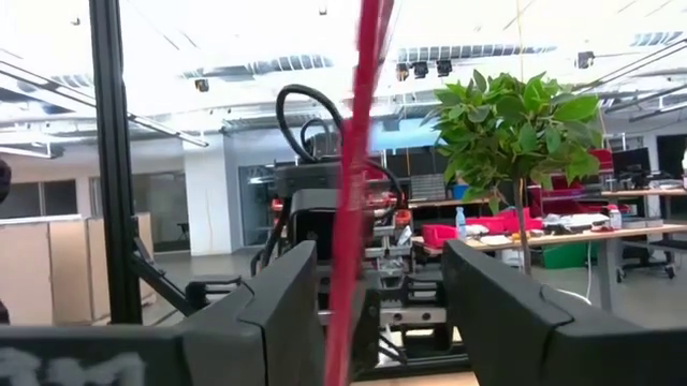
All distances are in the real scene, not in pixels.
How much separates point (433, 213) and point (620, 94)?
341.7 cm

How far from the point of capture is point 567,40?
4205 mm

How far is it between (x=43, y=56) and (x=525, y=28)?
5.334 meters

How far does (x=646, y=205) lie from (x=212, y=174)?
5.300 metres

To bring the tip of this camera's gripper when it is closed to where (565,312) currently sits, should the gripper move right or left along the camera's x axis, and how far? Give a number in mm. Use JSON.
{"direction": "right", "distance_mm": 29}

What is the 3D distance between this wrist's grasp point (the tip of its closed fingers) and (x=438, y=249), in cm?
220.0

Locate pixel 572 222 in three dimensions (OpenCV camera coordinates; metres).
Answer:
(1.647, 0.204, 2.491)

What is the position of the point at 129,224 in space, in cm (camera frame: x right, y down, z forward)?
(-35.0, 4.9, 55.8)

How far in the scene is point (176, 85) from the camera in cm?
439.0

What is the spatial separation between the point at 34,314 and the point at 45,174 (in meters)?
2.254

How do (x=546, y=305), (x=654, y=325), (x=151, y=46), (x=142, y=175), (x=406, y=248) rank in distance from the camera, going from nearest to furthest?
(x=546, y=305) < (x=406, y=248) < (x=654, y=325) < (x=151, y=46) < (x=142, y=175)

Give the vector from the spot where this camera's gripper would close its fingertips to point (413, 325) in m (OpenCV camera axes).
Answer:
(0.039, 0.076, 0.139)

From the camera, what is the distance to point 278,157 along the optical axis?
5374mm

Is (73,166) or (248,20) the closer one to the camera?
(248,20)

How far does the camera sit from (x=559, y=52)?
14.334ft

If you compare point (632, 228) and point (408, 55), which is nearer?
point (632, 228)

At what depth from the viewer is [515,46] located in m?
4.237

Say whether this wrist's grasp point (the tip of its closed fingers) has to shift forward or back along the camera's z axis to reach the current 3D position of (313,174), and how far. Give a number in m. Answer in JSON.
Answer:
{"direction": "forward", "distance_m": 0.194}

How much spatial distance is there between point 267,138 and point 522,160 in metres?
5.146

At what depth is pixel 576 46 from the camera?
169.27 inches

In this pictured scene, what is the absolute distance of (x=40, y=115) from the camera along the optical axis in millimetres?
4285

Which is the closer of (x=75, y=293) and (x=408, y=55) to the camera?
(x=75, y=293)

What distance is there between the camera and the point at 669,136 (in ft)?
14.887

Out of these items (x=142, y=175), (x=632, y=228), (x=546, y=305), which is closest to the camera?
(x=546, y=305)

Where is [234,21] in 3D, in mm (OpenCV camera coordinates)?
(-1163, -1816, 3625)

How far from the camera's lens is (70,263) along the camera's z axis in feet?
10.563

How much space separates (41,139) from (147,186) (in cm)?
133.0
